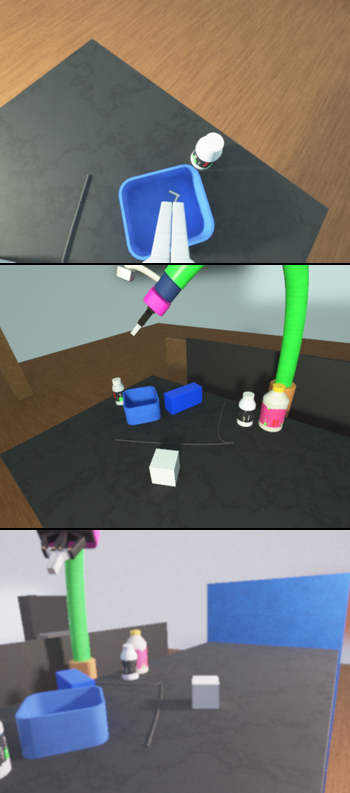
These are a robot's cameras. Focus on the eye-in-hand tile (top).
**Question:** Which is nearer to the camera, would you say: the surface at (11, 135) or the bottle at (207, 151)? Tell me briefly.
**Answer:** The bottle at (207, 151), I think.

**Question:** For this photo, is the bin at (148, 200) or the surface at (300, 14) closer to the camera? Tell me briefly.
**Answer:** the bin at (148, 200)

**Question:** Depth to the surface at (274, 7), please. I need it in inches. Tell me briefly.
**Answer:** That's 74.3 inches.

